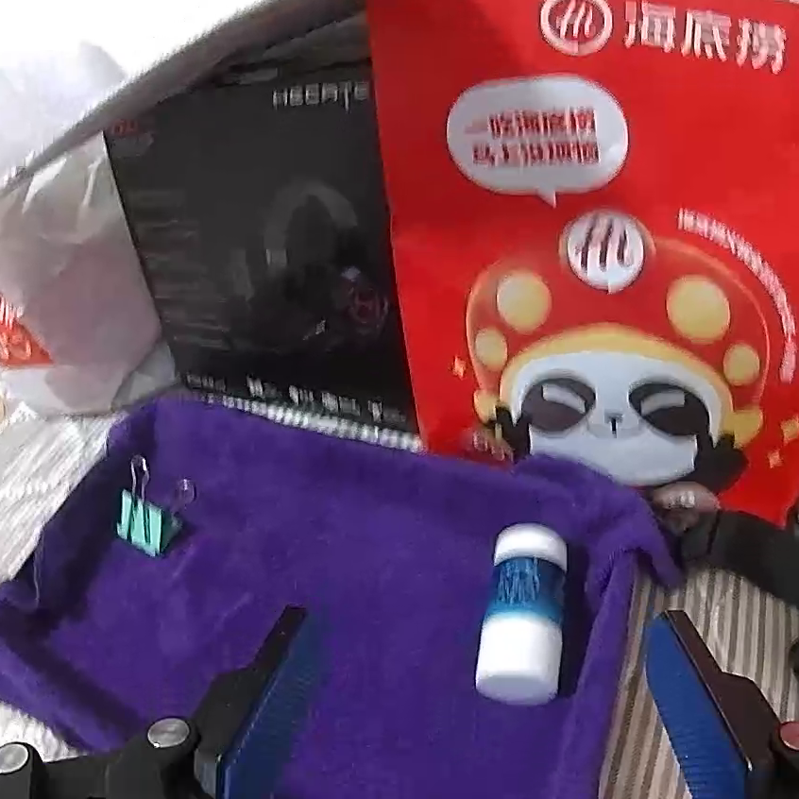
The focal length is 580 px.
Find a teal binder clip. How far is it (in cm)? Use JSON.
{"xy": [149, 527], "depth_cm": 30.8}
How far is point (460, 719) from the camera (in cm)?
24.3
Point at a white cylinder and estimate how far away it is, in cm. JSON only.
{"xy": [521, 625], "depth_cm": 24.2}
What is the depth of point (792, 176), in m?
0.178
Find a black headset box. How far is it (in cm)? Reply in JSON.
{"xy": [248, 181], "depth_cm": 26.9}
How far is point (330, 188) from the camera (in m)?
0.260
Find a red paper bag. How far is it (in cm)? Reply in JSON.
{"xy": [653, 195], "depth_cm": 20.6}
